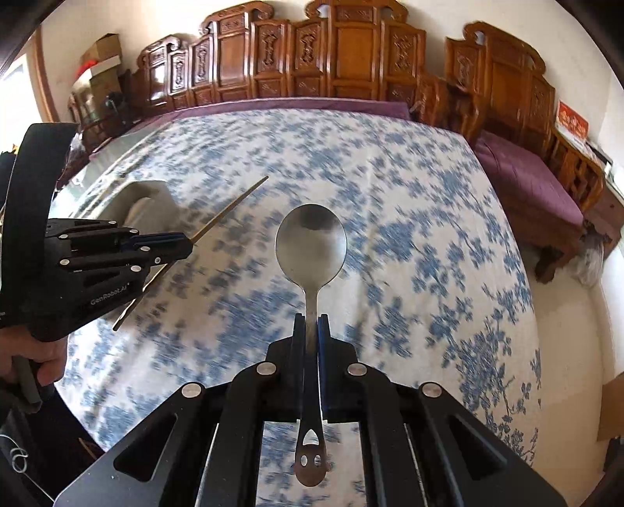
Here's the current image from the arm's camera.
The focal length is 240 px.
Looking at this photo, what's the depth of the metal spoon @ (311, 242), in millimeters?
142 mm
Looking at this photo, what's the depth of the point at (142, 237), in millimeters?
153 mm
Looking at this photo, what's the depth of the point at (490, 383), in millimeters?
161 mm
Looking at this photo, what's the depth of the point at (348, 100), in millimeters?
973 mm
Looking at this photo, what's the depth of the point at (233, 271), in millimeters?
254 mm
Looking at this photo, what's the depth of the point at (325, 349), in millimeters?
94 mm
